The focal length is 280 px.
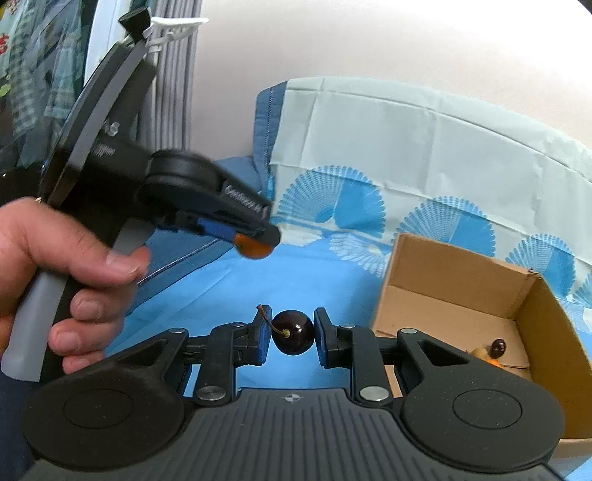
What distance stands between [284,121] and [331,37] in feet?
1.216

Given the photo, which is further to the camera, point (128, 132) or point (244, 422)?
point (128, 132)

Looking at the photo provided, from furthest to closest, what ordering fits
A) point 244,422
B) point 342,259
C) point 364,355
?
1. point 342,259
2. point 364,355
3. point 244,422

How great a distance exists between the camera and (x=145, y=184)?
0.123m

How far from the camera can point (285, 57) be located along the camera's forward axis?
77.7cm

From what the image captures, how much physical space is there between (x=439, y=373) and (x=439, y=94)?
0.721 m

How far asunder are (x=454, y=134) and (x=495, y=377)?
0.671 meters

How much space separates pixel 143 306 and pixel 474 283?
21.77 inches

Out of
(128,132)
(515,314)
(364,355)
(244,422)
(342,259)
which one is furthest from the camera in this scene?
(342,259)

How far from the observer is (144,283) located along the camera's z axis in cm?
40.1

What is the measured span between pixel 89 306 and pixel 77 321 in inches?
0.50

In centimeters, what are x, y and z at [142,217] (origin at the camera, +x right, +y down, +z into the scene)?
(-9.0, -1.9, 14.7)

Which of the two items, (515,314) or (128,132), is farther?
(515,314)

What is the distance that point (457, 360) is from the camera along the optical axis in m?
0.068

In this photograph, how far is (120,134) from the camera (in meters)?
0.107

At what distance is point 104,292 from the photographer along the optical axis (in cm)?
11.9

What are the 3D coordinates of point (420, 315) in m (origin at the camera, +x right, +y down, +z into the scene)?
(0.204, 0.107, 0.400)

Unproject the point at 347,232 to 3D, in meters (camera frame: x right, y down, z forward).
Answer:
(0.137, -0.041, 0.685)

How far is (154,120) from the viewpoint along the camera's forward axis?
0.733 metres

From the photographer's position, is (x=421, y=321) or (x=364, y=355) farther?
(x=421, y=321)

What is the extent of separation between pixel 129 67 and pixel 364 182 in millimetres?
607

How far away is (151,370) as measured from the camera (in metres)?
0.062

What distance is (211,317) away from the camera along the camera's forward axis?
1.303ft
